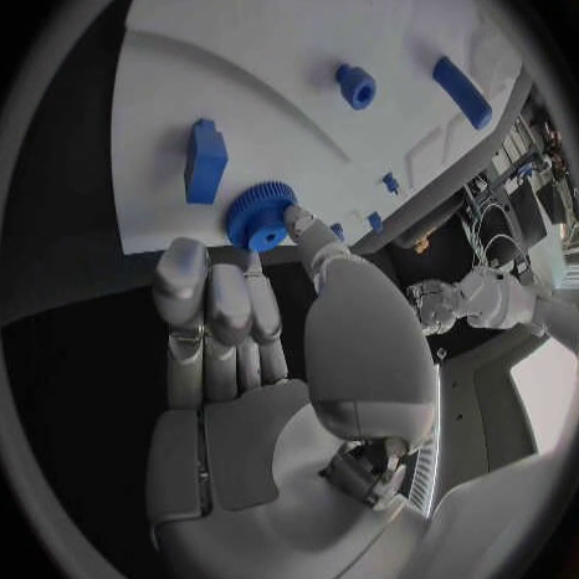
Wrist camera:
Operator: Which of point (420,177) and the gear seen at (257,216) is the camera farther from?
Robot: point (420,177)
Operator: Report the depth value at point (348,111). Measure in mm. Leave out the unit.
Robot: 66
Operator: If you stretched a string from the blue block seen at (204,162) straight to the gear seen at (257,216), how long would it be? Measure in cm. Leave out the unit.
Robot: 7.2
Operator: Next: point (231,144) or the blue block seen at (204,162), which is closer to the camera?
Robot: blue block seen at (204,162)
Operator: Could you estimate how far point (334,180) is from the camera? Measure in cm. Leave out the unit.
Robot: 13.4
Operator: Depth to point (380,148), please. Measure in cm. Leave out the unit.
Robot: 10.6
